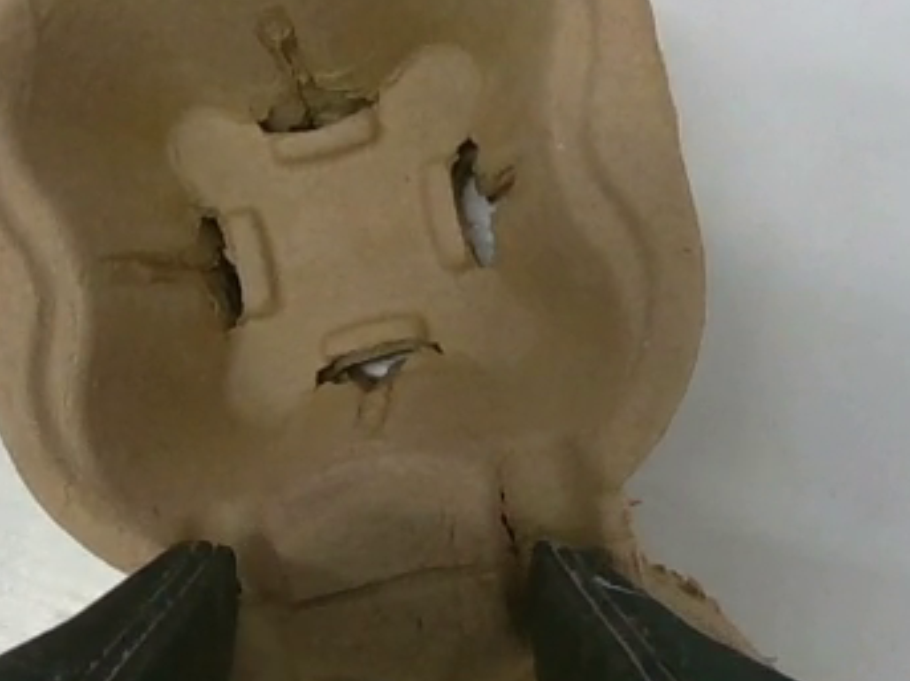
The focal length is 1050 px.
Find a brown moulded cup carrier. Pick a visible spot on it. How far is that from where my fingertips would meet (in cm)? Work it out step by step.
Where the fingertips would meet: at (364, 525), depth: about 14.9 cm
Brown moulded cup carrier: at (317, 192), depth: about 16.4 cm
Forward = object depth - fingertip depth = 16.4 - 14.9 = 1.5 cm
Right of the fingertips: about -0.8 cm
Down from the fingertips: about -5.0 cm
Straight-line distance = sqrt(forward^2 + right^2 + down^2) = sqrt(1.5^2 + (-0.8)^2 + (-5.0)^2) = 5.3 cm
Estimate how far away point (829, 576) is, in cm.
19.9
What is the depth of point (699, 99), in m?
0.20
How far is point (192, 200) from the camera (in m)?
0.16
